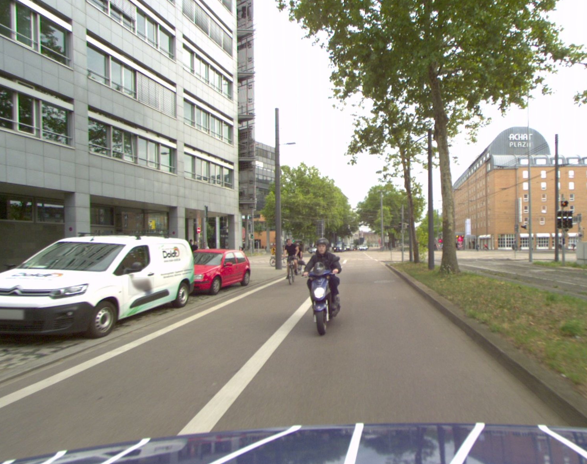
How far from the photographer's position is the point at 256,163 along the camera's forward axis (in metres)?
29.2

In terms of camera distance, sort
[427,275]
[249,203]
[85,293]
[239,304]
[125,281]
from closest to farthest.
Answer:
[85,293] < [125,281] < [239,304] < [427,275] < [249,203]

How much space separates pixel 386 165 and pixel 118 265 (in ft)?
67.2

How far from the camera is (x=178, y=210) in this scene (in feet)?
73.2

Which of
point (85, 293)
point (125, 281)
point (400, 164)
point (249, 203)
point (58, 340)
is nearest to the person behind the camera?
point (58, 340)

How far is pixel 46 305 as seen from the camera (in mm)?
6290

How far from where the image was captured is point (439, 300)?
27.2 feet

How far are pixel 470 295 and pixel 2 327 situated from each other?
914 cm

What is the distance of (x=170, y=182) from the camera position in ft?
71.4

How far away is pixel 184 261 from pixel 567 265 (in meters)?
22.3

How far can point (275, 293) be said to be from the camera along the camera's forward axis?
12.7m

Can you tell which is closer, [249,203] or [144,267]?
[144,267]

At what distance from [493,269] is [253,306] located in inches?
630

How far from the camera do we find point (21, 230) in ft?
57.5

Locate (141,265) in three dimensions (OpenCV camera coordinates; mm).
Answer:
(-3123, 745, 8422)

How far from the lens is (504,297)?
8.12m

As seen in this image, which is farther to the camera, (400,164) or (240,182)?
(240,182)

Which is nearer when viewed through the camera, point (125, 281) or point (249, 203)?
point (125, 281)

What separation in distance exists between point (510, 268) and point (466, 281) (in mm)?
11601

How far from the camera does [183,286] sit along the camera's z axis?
1018 centimetres

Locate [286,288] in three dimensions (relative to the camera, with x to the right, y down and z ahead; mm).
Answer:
(-122, 2203, 14140)

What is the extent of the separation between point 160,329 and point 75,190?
1121cm

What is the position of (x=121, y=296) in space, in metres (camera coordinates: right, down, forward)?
(-3.12, 1.23, 7.46)
